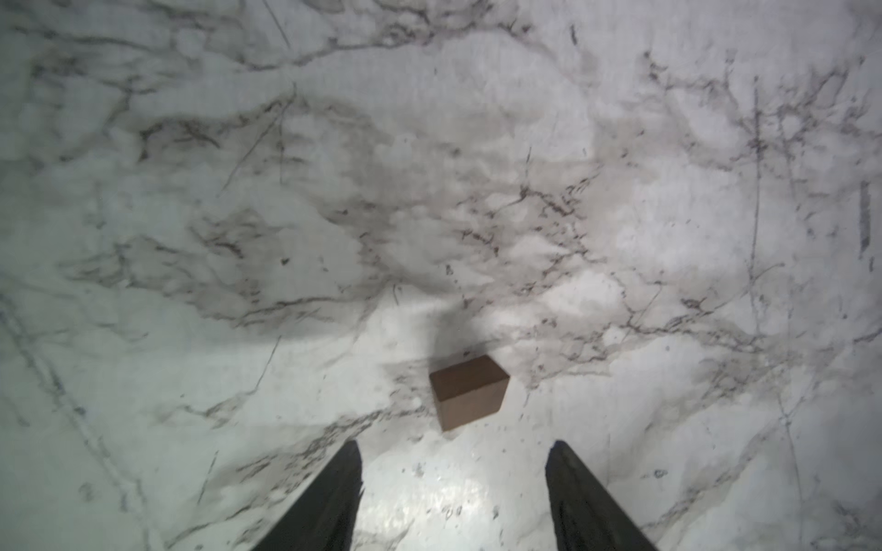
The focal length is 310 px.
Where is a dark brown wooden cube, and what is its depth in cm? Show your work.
Pixel: (469, 390)
Edge pixels: (435, 403), (509, 379)
Size in pixels = √((509 - 435)² + (403 - 379)²) = 78 px
Physical size ≈ 3.2 cm
Distance from the camera = focal length · physical size / size in pixels = 310 · 3.2 / 78 = 12.7 cm
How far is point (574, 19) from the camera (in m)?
0.14
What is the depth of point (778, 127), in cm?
17.7
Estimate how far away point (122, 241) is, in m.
0.11
